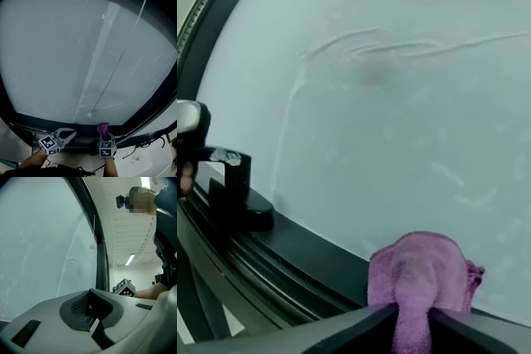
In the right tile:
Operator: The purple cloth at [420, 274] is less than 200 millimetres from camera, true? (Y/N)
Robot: Y
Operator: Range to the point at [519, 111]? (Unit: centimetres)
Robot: It's 9.9 centimetres away.
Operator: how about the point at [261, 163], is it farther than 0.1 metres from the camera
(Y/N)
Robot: Y
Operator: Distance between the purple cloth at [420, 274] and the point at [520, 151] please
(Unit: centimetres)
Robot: roughly 11.7 centimetres
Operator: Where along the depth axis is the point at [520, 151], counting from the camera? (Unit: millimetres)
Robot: Roughly 97 millimetres from the viewpoint.
